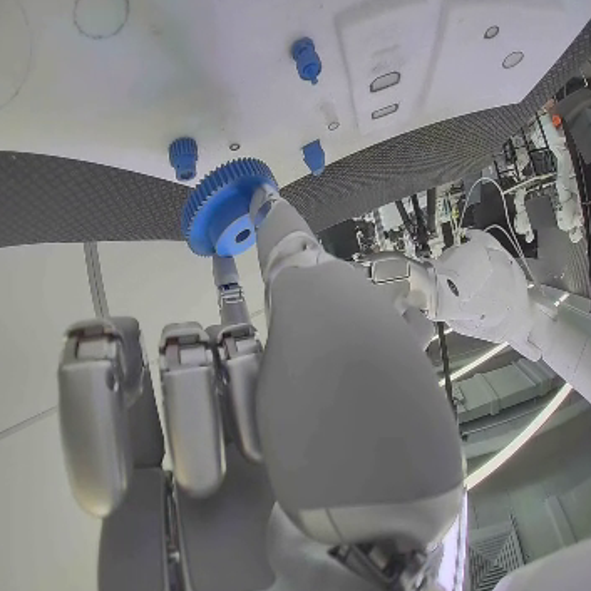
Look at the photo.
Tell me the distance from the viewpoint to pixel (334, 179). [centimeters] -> 33.0 centimetres
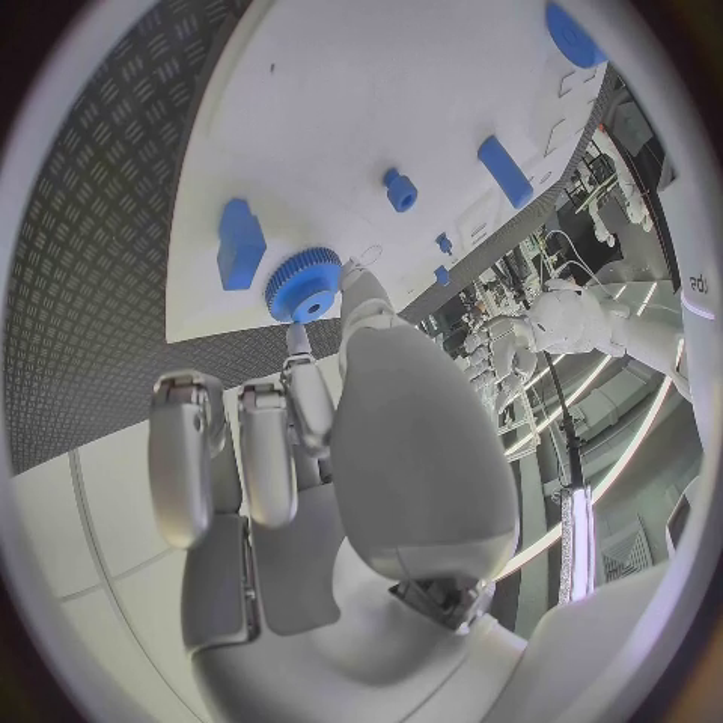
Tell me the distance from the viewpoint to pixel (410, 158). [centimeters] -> 8.3 centimetres
